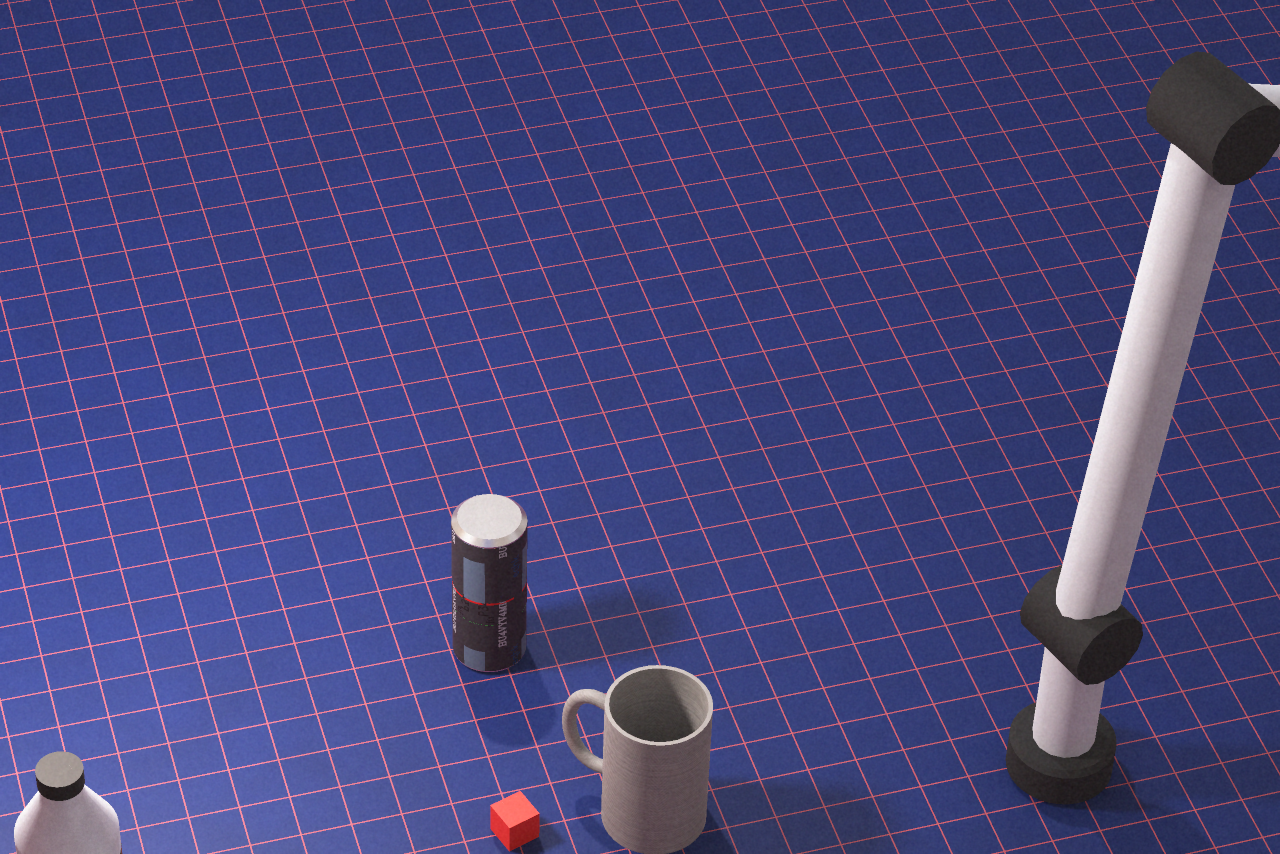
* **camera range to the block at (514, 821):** 2.47 m
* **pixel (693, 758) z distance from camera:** 2.43 m
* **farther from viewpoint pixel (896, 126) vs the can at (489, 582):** pixel (896, 126)
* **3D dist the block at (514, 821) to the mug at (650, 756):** 0.12 m
